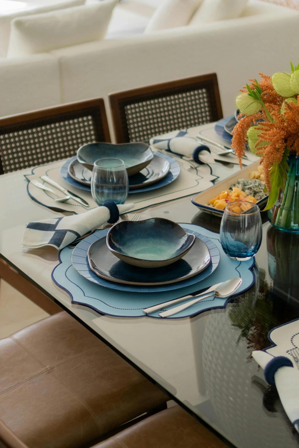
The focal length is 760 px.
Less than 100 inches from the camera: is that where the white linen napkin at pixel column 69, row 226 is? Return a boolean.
True
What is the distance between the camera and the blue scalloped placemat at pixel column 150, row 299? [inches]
59.6 inches.
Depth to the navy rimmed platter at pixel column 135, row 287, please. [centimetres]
153.9 centimetres.
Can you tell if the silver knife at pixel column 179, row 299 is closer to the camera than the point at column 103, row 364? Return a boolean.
True
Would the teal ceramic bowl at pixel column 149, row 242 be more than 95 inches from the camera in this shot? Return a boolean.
False
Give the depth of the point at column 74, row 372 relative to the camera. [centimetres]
179.4 centimetres.
